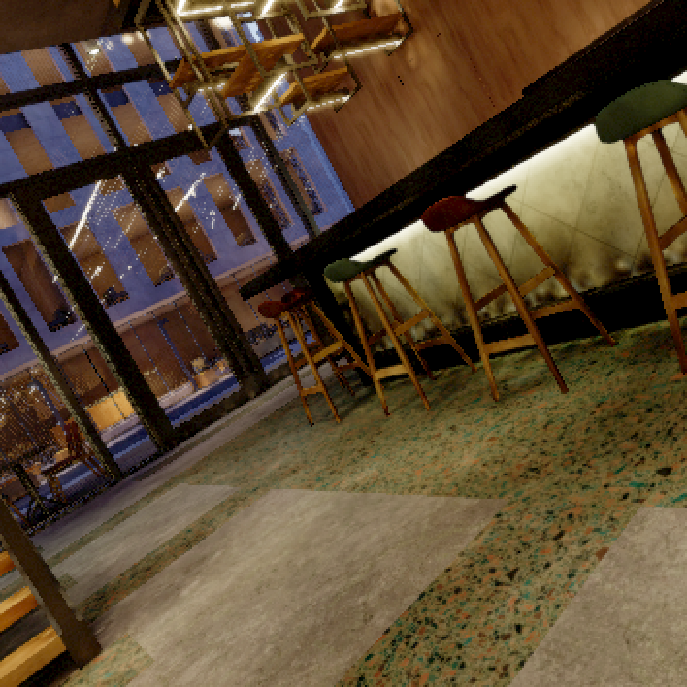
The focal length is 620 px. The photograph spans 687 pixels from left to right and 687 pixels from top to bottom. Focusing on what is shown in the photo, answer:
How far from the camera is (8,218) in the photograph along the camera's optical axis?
24856 mm

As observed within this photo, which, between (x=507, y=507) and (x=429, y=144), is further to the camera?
(x=429, y=144)

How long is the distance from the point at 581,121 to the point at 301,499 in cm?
228

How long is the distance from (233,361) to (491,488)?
6.66 meters

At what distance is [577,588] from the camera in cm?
145

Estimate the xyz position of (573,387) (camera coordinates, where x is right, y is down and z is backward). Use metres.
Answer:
(1.02, 0.19, -2.64)

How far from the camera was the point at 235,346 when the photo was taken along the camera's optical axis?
8601 millimetres

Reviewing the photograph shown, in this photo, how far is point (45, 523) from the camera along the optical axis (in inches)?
286

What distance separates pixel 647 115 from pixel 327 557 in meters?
1.93

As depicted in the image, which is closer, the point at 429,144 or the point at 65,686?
the point at 65,686

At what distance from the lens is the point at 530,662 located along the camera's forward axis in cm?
133

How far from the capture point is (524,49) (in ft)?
17.8

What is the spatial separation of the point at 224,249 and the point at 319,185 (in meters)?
6.00

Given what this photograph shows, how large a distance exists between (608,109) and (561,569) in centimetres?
145

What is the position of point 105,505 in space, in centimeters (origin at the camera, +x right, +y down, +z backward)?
(-227, 156, -649)

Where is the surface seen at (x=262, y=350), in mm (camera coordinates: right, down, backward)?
(-2738, 175, -22787)

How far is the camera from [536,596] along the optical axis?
1.51 m

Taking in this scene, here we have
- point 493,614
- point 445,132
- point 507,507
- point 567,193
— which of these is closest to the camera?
point 493,614

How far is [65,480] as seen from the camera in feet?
55.2

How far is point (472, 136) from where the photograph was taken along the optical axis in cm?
268

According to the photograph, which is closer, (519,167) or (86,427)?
(519,167)

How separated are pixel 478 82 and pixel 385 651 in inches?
223

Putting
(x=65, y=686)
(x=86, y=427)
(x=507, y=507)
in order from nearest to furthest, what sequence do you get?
(x=507, y=507), (x=65, y=686), (x=86, y=427)
